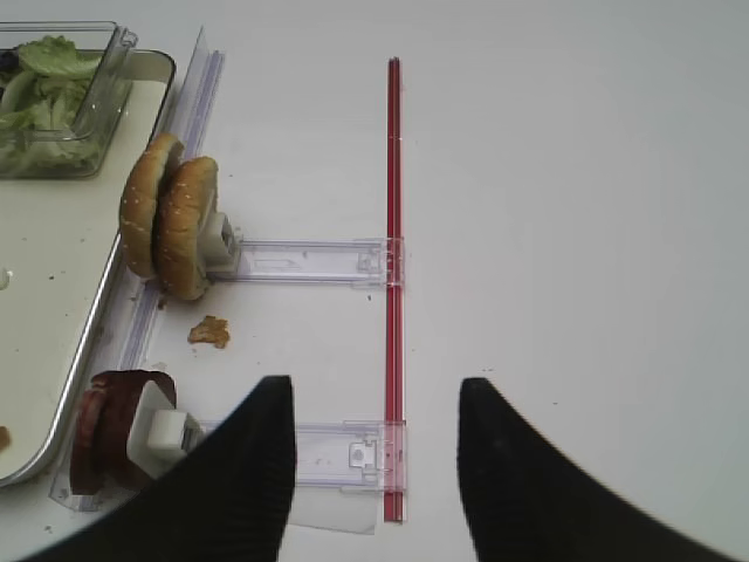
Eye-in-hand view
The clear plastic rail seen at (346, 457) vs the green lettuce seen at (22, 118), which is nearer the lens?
The clear plastic rail
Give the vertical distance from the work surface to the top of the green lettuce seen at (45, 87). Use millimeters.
24 mm
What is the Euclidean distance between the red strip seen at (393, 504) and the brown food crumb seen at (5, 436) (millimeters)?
223 mm
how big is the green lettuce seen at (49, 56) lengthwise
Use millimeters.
68 mm
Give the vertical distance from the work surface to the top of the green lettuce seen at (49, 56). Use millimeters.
35 mm
